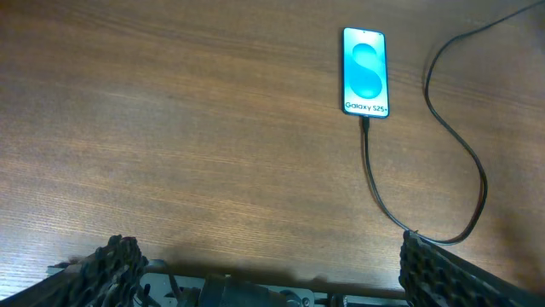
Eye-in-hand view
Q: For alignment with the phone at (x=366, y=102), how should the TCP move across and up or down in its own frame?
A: 5.7 in to the right and 1.8 in down
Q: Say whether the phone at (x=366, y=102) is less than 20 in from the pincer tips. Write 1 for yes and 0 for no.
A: 1
